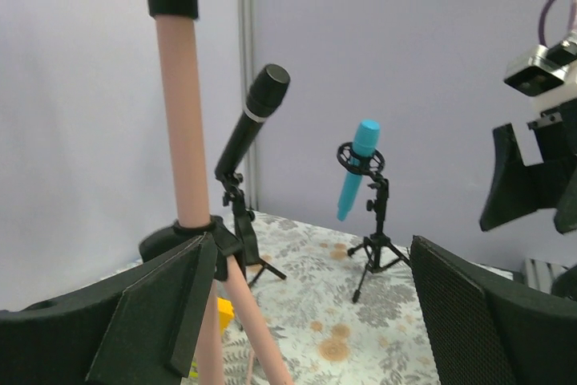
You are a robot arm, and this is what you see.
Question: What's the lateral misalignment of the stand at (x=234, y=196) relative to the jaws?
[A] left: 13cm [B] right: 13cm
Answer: A

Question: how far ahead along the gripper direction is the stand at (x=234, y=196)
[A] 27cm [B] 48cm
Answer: A

